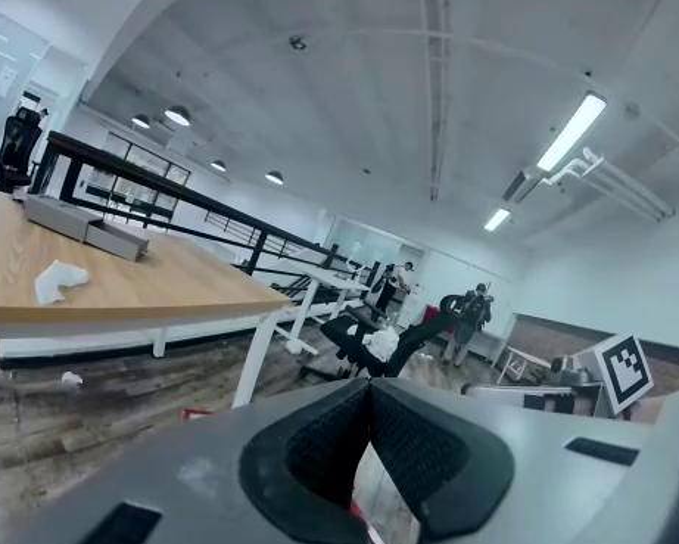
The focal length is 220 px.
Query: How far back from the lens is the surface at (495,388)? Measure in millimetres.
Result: about 165 mm
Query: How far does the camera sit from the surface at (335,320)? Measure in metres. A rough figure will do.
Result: about 1.59 m
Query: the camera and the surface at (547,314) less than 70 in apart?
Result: no
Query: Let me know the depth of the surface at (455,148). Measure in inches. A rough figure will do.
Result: about 124 in
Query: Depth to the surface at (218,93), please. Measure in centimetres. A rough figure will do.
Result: about 409 cm
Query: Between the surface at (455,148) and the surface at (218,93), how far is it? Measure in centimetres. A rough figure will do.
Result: about 530 cm
